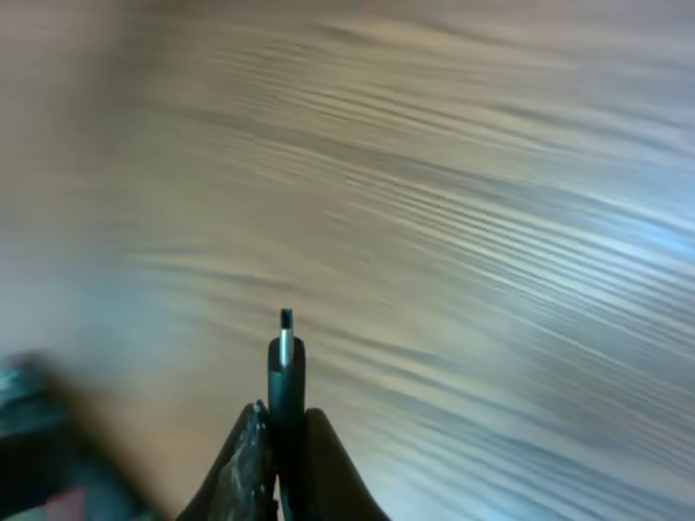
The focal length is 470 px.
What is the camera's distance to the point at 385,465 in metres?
0.246

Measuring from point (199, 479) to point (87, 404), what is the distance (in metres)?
0.152

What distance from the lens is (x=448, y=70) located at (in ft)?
0.760

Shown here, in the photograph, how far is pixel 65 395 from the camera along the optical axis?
412mm

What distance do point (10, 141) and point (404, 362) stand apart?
0.516 m

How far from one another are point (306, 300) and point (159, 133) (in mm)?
185

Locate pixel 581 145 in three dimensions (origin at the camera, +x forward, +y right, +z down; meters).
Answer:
(0.203, 0.095, -0.047)

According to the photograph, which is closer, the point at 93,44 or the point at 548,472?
the point at 548,472

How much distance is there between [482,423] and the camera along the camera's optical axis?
8.73 inches

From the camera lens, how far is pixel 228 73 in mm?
309

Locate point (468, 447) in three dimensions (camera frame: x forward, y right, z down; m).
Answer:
(0.225, 0.055, 0.087)

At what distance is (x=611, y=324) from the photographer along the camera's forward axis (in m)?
0.197

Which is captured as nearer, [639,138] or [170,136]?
[639,138]

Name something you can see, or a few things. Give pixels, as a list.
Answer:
- charger (285, 361)

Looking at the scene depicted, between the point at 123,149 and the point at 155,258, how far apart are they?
0.102m

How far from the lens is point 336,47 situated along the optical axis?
265mm

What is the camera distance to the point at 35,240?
0.452 metres

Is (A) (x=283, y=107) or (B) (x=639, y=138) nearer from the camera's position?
(B) (x=639, y=138)
